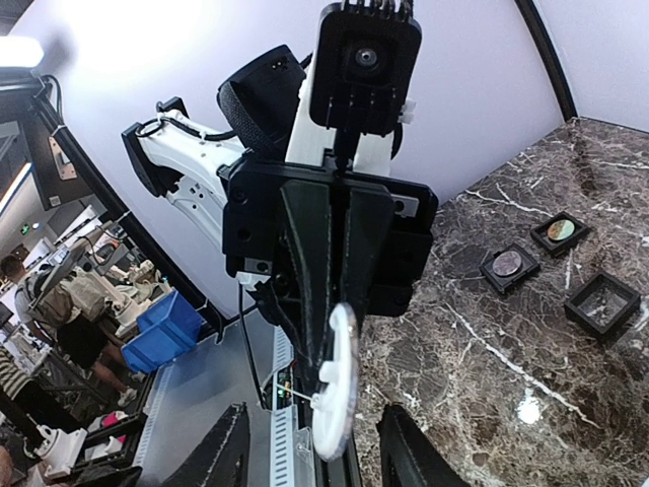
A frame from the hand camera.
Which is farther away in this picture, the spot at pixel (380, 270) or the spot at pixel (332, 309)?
That would be the spot at pixel (380, 270).

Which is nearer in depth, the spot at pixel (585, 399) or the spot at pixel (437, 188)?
That would be the spot at pixel (585, 399).

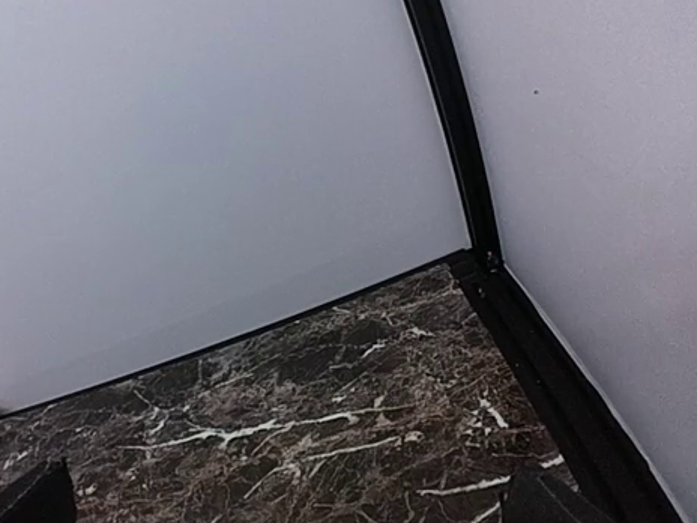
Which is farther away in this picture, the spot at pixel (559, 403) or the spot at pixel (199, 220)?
That would be the spot at pixel (199, 220).

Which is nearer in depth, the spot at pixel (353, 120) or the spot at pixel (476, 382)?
That would be the spot at pixel (476, 382).

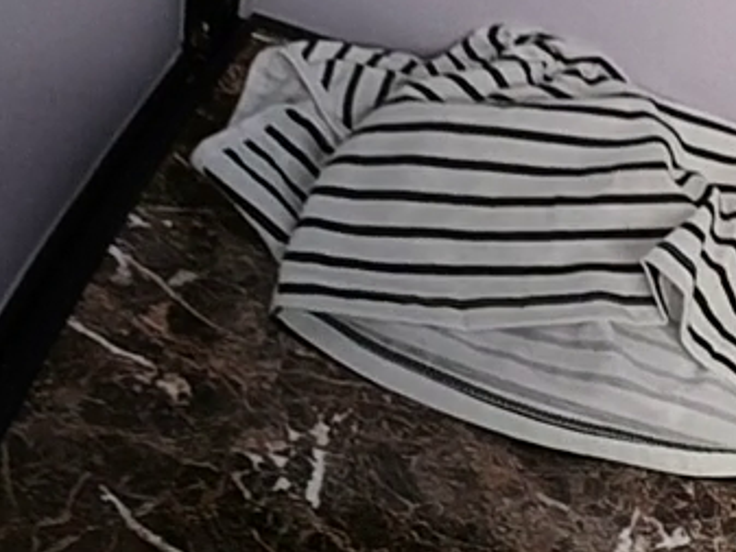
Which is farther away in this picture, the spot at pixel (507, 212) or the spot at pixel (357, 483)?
That would be the spot at pixel (507, 212).

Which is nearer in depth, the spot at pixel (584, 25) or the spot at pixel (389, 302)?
That would be the spot at pixel (389, 302).

